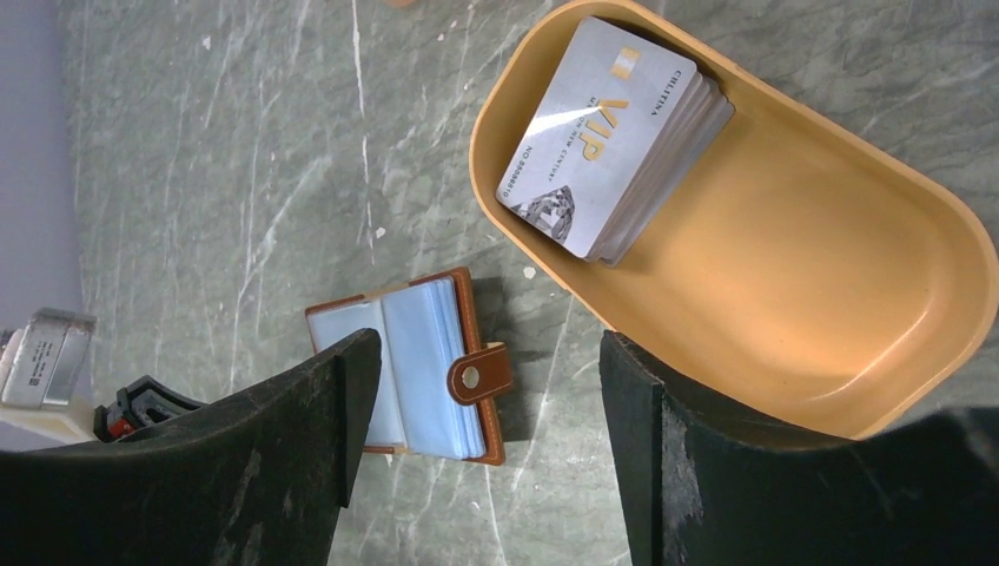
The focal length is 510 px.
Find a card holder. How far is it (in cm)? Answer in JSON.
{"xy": [424, 359], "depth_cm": 28.8}
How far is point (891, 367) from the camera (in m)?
0.18
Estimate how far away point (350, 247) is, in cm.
34.4
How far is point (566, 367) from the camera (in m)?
0.26
